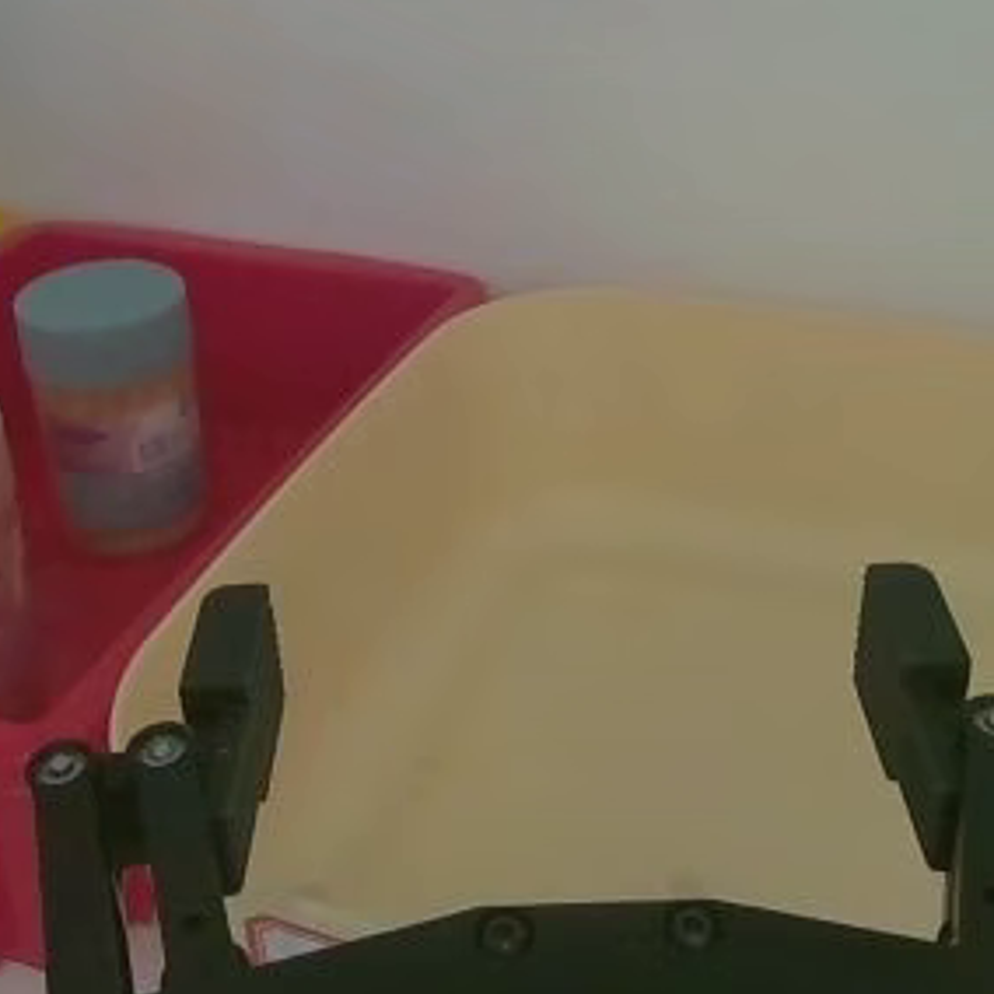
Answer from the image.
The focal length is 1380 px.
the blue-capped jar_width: 44mm
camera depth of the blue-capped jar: 388mm
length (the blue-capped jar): 88mm
